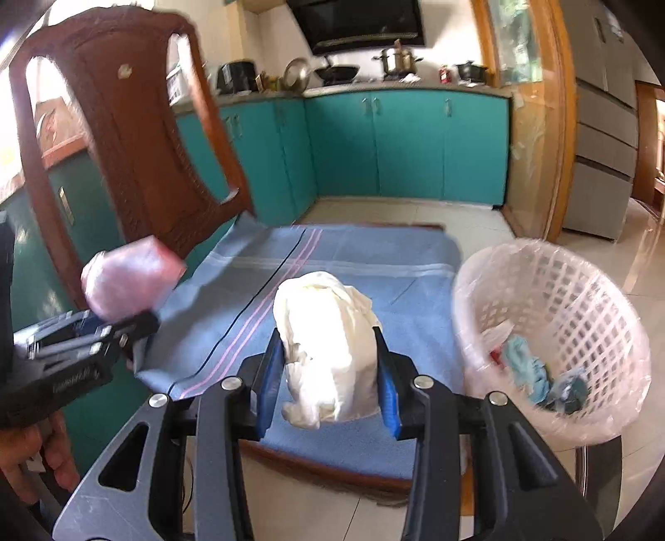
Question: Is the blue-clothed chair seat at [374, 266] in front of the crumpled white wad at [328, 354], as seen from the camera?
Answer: no

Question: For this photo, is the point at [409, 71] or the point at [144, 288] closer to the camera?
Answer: the point at [144, 288]

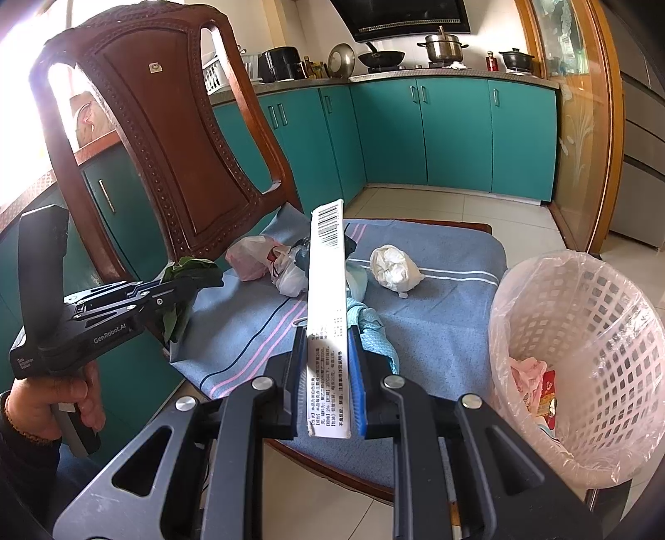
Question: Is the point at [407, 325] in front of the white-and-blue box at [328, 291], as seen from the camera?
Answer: no

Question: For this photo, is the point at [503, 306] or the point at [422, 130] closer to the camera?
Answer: the point at [503, 306]

